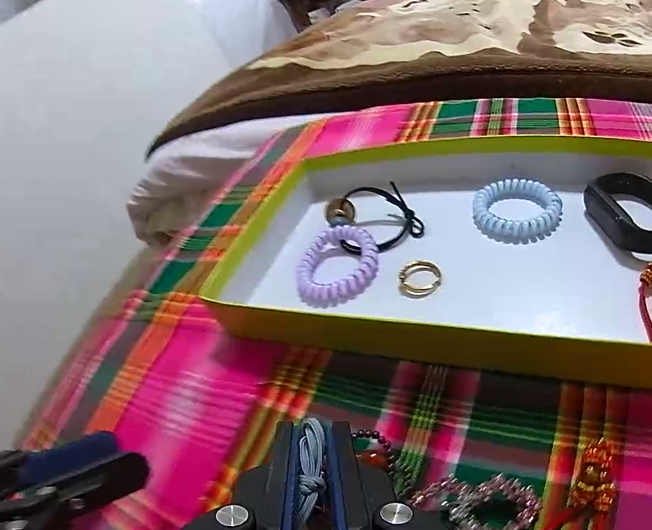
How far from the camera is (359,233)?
0.242m

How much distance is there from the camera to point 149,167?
2.445 feet

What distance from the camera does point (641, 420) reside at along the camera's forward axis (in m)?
0.116

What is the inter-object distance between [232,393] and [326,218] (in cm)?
13.0

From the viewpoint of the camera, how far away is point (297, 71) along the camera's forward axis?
781mm

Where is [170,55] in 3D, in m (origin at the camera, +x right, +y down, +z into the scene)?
(-0.658, -0.953, 1.539)

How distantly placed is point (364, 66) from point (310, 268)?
2.055 ft

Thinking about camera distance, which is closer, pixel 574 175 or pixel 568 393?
pixel 568 393

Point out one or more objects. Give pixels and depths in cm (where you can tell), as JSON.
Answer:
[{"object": "pink crystal bracelet", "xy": [487, 501]}, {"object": "black band", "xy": [633, 214]}, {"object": "purple coil tie", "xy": [338, 274]}, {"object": "red-gold knot charm", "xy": [593, 485], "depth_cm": 10.4}, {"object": "blue coil tie", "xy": [517, 211]}, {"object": "grey cord bracelet", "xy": [310, 458]}]

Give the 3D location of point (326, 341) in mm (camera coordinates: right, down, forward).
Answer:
(0, 37, 197)

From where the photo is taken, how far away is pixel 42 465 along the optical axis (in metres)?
0.152

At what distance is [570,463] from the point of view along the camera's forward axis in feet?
0.389

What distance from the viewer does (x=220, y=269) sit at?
0.242 m

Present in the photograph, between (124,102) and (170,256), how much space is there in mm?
1370

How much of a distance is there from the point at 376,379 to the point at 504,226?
11.0 centimetres

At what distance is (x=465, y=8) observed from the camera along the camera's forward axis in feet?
3.106

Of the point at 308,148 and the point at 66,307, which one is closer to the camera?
the point at 308,148

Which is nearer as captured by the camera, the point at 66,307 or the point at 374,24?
the point at 374,24
